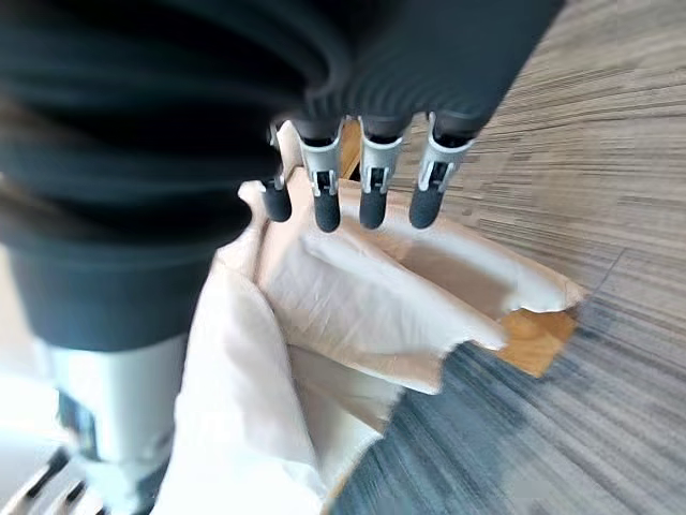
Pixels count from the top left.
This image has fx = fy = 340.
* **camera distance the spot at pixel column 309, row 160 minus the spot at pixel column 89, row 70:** 9.7 centimeters
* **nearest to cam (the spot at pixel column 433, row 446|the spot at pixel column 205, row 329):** The spot at pixel column 205, row 329
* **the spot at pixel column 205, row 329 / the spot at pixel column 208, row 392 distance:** 7.8 centimeters
